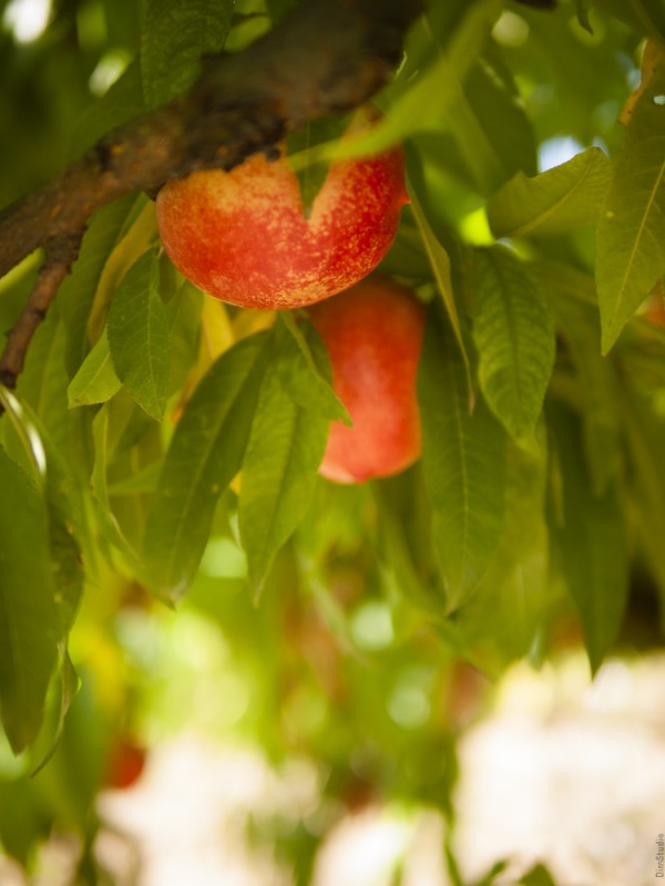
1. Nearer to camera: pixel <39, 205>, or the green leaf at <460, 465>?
pixel <39, 205>
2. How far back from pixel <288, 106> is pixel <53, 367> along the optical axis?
about 15.4 centimeters
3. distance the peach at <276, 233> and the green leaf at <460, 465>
about 11.0 centimeters
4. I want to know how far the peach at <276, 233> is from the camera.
about 40.3 centimeters
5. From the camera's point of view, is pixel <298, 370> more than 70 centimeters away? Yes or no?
no
